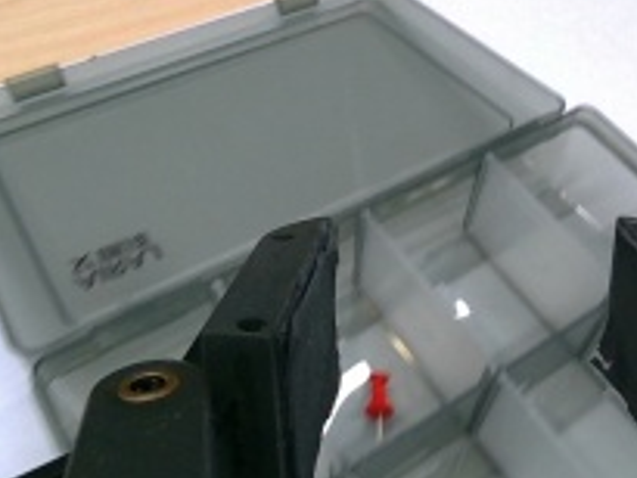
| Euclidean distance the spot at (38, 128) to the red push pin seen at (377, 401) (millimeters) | 164 |
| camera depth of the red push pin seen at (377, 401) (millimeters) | 202 |
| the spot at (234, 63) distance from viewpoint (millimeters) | 296 |
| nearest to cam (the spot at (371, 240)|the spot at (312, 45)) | spot at (371, 240) |
